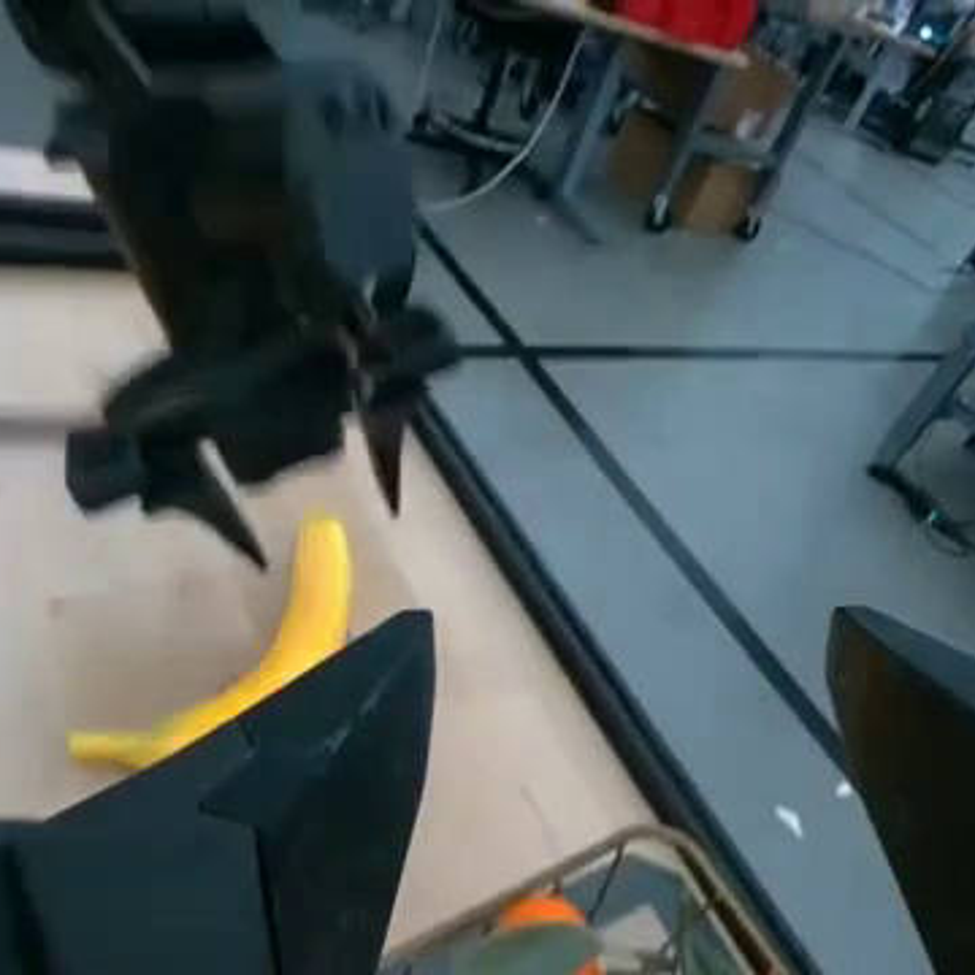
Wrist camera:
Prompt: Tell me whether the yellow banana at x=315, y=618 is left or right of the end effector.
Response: left

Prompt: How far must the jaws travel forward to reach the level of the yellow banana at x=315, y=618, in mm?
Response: 291 millimetres

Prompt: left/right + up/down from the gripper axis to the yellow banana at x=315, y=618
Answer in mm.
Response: left 127 millimetres, down 157 millimetres

